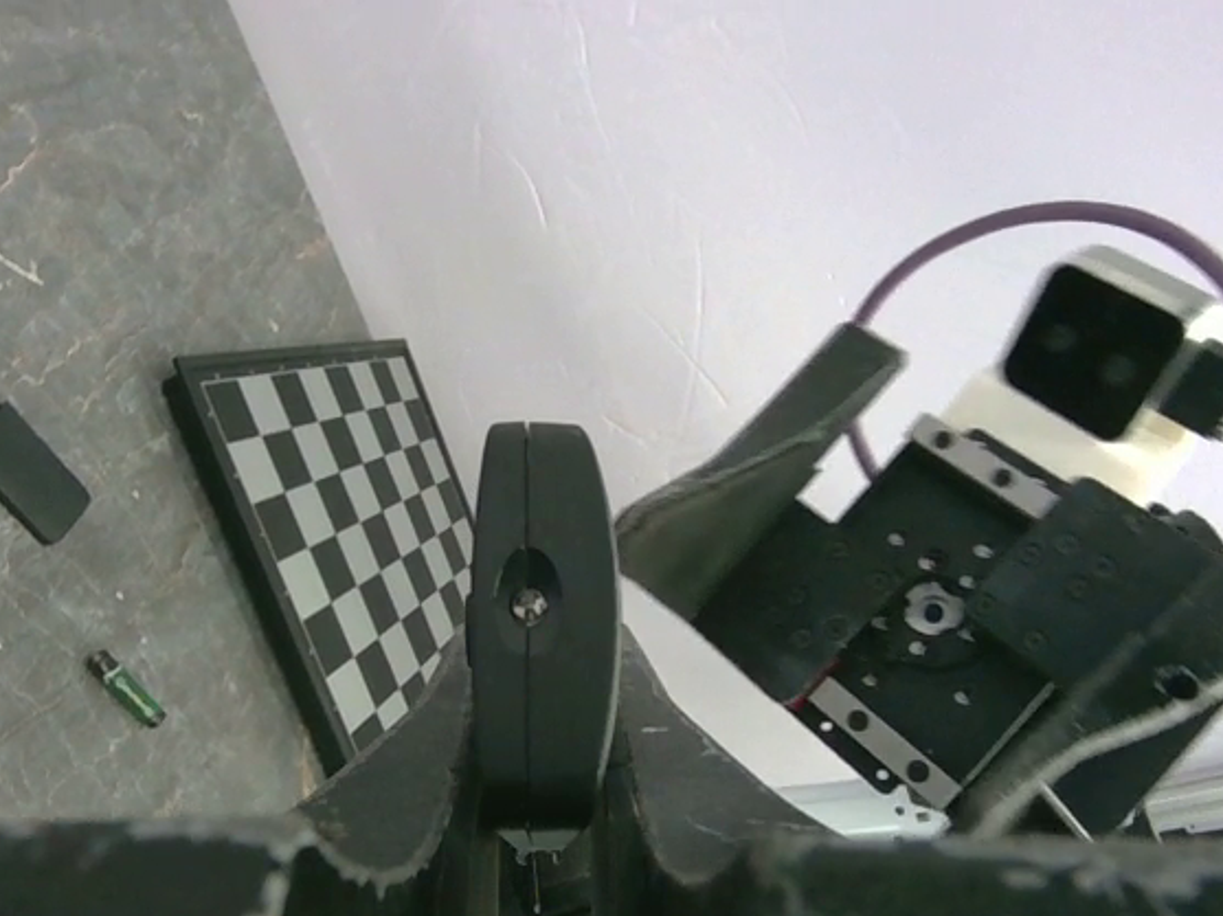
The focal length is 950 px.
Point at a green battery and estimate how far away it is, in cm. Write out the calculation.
Pixel: (128, 693)
Edge pixels: (91, 655), (159, 723)
Apparent size = sqrt((159 - 91)**2 + (723 - 655)**2) = 96 px
Actual size ~ 4.4 cm
Depth = focal length * actual size / apparent size = 950 * 4.4 / 96 = 43.5 cm
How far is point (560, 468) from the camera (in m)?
0.088
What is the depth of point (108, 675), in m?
0.414
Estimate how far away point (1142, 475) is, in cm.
26.4
